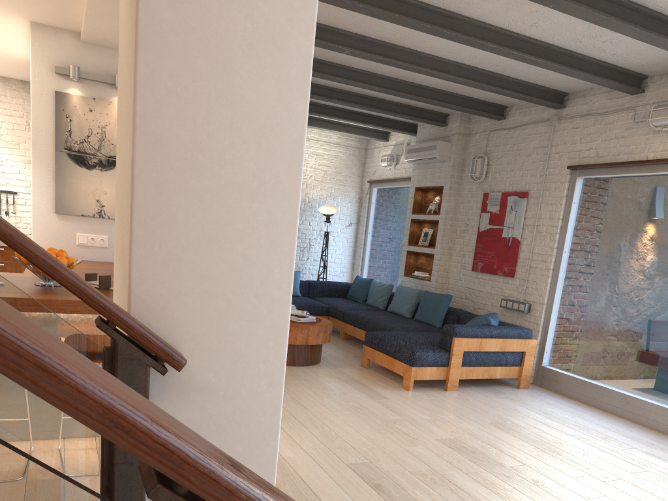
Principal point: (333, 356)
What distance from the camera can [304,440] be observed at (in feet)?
12.7

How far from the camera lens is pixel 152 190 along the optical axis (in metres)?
1.42

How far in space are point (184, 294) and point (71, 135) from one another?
4.24 m

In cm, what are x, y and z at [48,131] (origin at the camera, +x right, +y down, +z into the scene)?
(-243, -192, 484)

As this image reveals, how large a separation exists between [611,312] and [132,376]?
17.0 ft

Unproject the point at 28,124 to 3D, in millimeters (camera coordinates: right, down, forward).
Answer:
(-3790, -2880, 7052)

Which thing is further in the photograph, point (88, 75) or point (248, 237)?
point (88, 75)

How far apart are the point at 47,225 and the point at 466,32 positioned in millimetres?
3803

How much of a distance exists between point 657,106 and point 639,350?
2095 millimetres

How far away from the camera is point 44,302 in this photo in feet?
9.49

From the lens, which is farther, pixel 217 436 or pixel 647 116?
pixel 647 116

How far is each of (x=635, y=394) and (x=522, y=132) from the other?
3161 millimetres

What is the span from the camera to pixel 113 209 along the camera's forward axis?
5.17 meters

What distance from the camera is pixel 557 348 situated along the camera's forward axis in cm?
607

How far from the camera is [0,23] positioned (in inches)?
188

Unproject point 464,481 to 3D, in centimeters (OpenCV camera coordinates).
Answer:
(80, 76, 349)

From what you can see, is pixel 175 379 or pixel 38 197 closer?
pixel 175 379

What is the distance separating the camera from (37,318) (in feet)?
4.34

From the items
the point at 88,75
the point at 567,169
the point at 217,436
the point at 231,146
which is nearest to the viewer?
the point at 231,146

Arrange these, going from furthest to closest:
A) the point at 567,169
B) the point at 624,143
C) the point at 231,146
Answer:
the point at 567,169, the point at 624,143, the point at 231,146

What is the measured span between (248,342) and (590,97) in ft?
17.9

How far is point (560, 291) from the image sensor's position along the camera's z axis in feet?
19.8

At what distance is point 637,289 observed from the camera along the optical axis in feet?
17.2
